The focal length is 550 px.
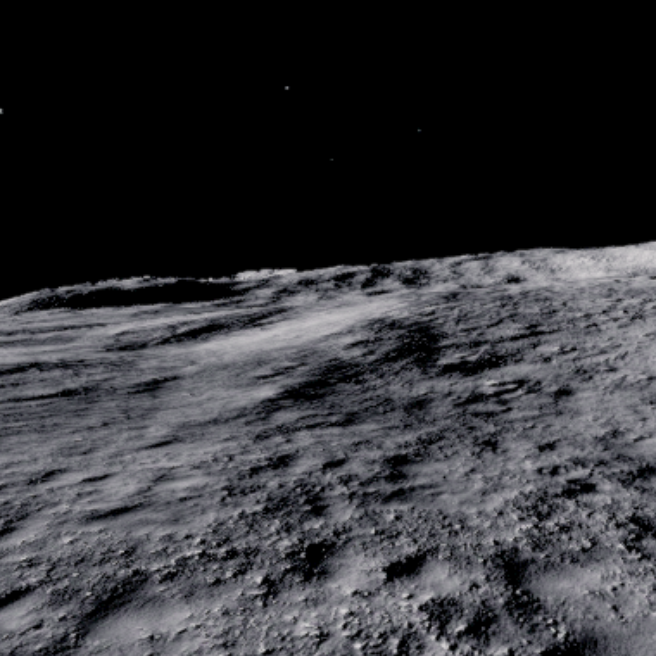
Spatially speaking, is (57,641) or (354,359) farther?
(354,359)

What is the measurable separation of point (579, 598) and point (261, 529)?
3.67 meters

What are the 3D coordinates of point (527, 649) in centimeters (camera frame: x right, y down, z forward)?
(160, 262, 452)

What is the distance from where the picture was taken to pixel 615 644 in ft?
15.0

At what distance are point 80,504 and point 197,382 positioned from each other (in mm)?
11537

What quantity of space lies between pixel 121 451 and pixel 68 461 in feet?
3.52

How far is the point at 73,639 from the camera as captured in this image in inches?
184

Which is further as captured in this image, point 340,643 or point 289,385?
point 289,385

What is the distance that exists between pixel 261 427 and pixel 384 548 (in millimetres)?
7113

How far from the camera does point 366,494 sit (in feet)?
27.4

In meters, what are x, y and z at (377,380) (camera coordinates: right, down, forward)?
(1.60, 1.79, 18.37)

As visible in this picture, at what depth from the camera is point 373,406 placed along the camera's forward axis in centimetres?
1510

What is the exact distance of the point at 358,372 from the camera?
1987 centimetres

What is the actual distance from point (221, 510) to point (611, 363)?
15647 millimetres

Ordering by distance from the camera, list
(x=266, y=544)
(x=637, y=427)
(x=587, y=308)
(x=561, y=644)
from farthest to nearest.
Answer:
(x=587, y=308) > (x=637, y=427) > (x=266, y=544) > (x=561, y=644)

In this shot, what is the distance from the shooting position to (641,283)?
4183 centimetres

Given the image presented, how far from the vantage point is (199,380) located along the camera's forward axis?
19727mm

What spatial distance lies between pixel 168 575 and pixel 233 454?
491cm

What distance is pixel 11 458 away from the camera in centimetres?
1071

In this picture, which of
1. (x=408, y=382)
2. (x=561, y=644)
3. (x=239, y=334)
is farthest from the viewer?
(x=239, y=334)

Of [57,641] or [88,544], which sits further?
[88,544]

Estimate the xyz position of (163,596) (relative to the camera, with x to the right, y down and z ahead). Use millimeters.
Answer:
(-1631, 2656, 5380)

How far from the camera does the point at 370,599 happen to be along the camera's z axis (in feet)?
17.4
